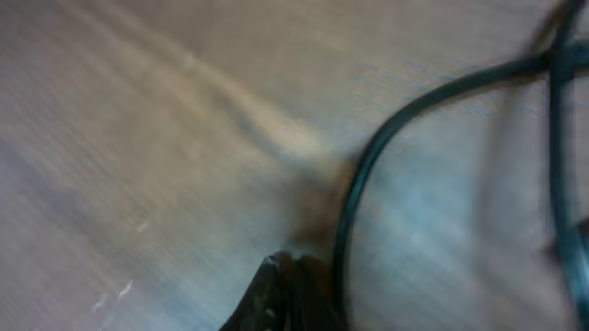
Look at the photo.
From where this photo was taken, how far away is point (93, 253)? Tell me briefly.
Maybe 11.0 cm.
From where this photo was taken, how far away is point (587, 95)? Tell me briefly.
Maybe 10.0 cm.
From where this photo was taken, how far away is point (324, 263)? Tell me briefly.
Maybe 9.9 cm.
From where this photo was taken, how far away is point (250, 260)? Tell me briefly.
Maybe 10.2 cm.
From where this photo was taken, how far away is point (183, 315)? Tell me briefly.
Maybe 10.1 cm.
